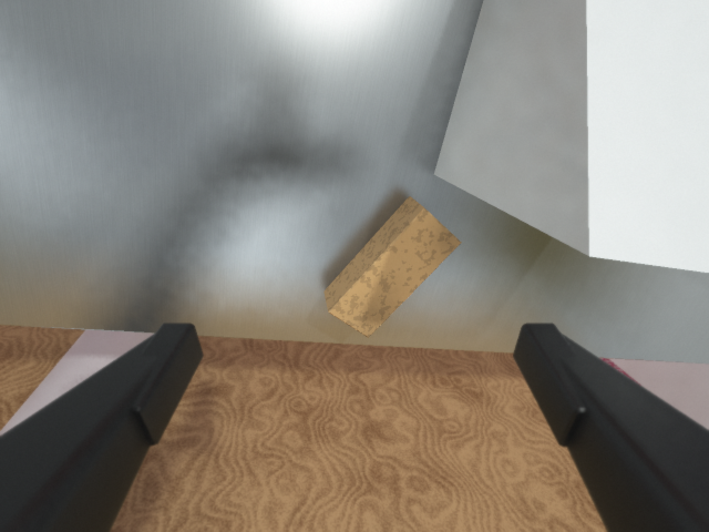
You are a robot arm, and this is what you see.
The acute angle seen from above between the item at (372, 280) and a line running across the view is 48 deg.
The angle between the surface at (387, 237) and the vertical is 0 deg.
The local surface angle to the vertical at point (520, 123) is 0 deg.
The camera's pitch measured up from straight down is 28 deg.
